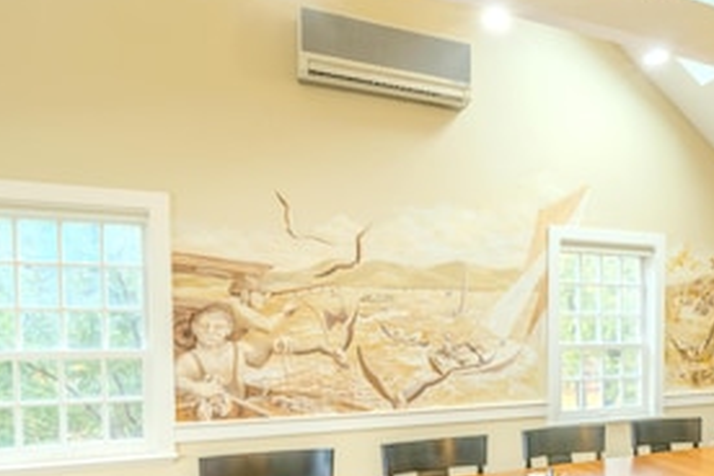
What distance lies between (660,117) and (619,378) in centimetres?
193

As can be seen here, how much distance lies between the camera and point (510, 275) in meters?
3.64

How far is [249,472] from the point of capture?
241cm

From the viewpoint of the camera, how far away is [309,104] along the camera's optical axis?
357 centimetres

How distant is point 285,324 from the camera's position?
11.1 ft

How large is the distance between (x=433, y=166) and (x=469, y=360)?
3.88ft

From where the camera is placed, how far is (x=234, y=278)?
11.1ft

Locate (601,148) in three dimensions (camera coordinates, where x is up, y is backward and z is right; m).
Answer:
(0.63, -3.89, 1.68)

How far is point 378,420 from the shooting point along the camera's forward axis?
3.39 metres

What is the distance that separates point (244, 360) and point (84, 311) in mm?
750

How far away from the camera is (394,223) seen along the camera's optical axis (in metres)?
3.55

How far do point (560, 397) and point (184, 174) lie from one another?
2462 millimetres

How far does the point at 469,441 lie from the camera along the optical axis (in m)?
2.50

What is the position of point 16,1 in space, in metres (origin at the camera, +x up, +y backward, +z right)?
(0.98, -3.46, -1.38)

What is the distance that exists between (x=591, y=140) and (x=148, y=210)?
8.64 feet

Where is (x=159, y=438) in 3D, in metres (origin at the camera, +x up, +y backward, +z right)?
(-1.04, -3.26, -0.93)

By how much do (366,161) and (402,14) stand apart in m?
0.88

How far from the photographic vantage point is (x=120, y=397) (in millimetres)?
3350
